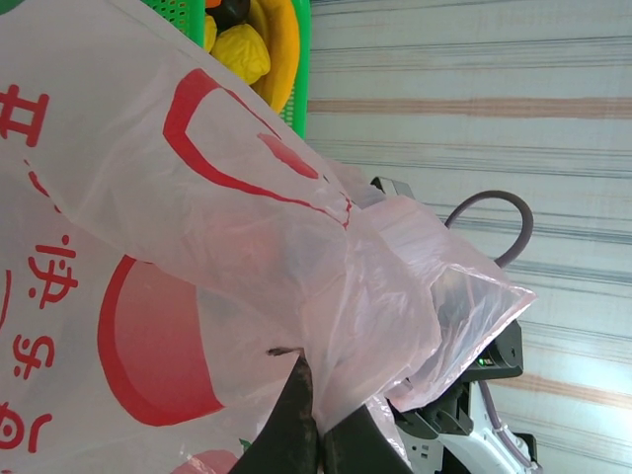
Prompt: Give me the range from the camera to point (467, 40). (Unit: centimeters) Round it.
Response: 73cm from the camera.

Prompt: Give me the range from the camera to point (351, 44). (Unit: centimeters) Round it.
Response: 80cm from the camera.

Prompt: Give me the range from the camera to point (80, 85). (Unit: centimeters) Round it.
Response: 14cm from the camera.

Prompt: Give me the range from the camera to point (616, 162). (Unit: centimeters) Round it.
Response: 67cm from the camera.

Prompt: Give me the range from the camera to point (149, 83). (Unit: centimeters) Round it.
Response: 14cm from the camera.

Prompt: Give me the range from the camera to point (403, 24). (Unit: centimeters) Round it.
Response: 77cm from the camera.

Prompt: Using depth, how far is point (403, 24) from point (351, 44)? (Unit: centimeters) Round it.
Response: 11cm or so.

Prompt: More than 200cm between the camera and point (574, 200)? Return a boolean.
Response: false

